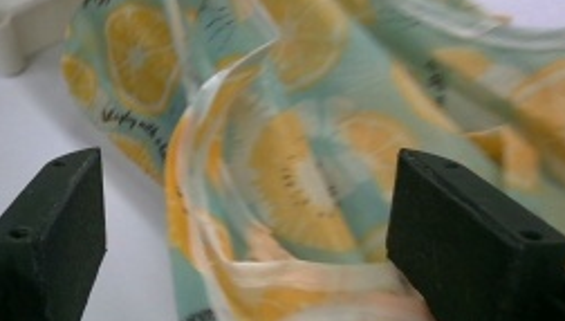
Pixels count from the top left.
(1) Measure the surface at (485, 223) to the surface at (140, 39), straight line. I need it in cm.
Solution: Estimated: 16.5 centimeters.
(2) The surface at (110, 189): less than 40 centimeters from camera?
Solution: yes
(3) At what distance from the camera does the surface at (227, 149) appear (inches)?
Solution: Roughly 6.4 inches from the viewpoint.
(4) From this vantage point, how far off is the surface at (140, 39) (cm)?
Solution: It's roughly 20.2 centimeters from the lens.
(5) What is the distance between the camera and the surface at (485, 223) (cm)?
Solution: About 8.0 centimeters.
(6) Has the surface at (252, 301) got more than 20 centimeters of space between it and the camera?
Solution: no
